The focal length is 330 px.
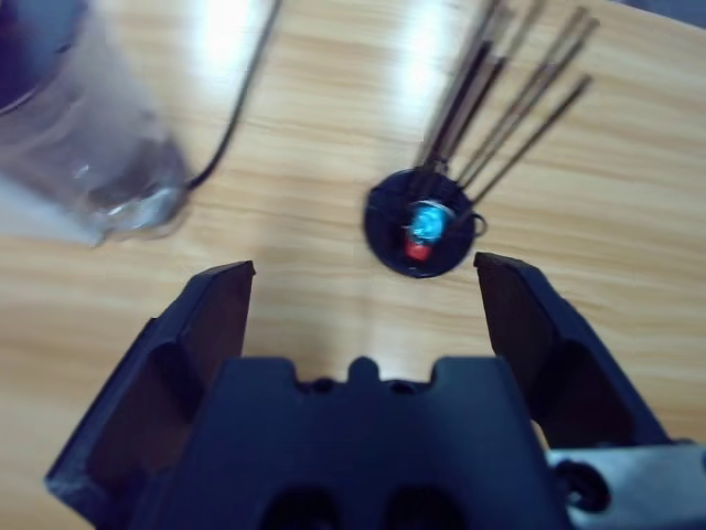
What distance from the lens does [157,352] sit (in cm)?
7.5

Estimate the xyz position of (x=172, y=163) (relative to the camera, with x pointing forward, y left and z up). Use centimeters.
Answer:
(26.6, 15.4, 9.5)

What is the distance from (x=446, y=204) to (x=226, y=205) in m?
0.210

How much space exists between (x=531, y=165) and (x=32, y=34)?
0.395 meters

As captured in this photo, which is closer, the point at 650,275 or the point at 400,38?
the point at 650,275

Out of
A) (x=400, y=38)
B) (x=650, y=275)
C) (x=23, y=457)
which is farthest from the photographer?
(x=400, y=38)

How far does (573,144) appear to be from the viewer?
1.181 ft

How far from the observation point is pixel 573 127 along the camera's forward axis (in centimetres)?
36.5

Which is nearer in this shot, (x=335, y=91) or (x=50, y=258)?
(x=50, y=258)

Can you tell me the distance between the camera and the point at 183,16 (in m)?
0.352

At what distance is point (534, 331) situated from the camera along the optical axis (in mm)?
90

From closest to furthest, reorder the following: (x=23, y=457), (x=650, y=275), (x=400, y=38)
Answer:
(x=23, y=457), (x=650, y=275), (x=400, y=38)

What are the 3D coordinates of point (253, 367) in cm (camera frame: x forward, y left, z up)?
(6.1, 2.0, -1.6)

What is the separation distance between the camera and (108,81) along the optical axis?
177 mm

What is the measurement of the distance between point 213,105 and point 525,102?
0.338 metres

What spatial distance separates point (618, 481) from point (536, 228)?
12.99 inches

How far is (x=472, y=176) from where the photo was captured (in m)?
0.340

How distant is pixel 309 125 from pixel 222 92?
9.6cm

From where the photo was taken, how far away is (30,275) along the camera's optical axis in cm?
27.9

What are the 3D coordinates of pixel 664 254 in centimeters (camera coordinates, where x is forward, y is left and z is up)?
(34.1, -32.0, 2.7)

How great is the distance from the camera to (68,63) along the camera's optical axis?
14.8cm

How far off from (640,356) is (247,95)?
18.50 inches

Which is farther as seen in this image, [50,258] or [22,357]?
[50,258]
